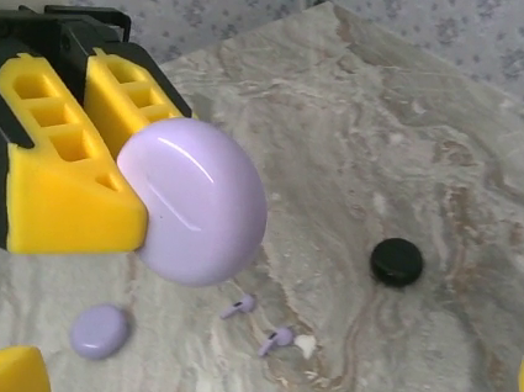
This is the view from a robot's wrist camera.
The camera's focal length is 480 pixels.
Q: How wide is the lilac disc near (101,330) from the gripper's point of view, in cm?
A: Edge to edge, the lilac disc near (101,330) spans 5 centimetres.
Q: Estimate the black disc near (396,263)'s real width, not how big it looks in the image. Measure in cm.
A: For the black disc near (396,263), the width is 5 centimetres.
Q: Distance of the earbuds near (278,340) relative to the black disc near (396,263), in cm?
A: Taking depth into account, the black disc near (396,263) and the earbuds are 13 centimetres apart.
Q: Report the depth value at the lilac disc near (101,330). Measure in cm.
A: The distance from the camera to the lilac disc near (101,330) is 42 centimetres.
